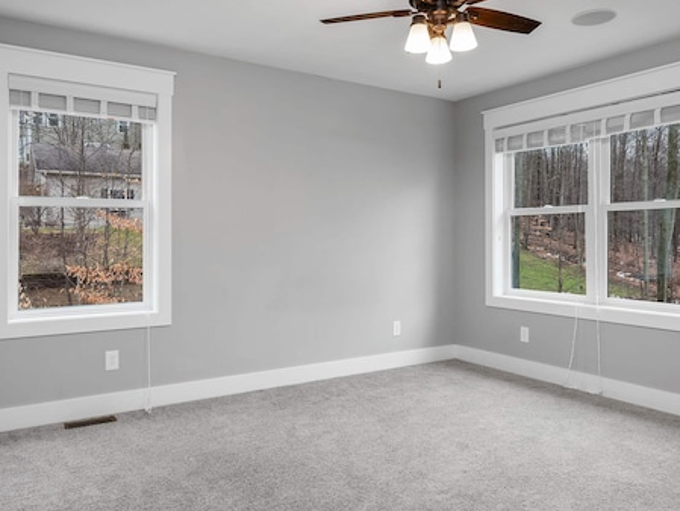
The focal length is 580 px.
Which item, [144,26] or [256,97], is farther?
[256,97]

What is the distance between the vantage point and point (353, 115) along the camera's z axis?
16.1 ft

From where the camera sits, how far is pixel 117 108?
3890 millimetres

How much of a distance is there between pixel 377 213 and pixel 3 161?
282 cm

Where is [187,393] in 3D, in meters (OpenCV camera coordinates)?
(-1.08, 0.97, 4.12)

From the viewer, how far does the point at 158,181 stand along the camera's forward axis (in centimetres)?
404

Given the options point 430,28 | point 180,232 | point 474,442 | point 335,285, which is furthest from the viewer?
point 335,285

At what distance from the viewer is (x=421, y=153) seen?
5322 millimetres

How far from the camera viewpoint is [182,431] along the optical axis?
350 centimetres

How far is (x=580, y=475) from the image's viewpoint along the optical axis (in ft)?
9.29

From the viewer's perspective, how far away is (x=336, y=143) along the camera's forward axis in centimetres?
483

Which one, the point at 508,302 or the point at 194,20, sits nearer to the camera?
the point at 194,20

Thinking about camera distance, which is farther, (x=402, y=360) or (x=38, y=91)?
(x=402, y=360)

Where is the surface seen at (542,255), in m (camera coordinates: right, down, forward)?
(1.71, 0.00, 4.85)

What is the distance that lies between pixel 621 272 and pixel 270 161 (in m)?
2.78

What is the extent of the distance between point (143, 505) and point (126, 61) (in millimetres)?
2812

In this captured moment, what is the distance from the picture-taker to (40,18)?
3.55 metres

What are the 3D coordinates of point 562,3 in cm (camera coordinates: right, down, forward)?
(125, -141, 322)

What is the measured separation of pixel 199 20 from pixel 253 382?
8.38 feet

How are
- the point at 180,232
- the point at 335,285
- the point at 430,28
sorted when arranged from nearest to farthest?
1. the point at 430,28
2. the point at 180,232
3. the point at 335,285

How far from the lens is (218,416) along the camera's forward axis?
3.79m

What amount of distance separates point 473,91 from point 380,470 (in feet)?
11.5

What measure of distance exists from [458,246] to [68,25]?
3.64m
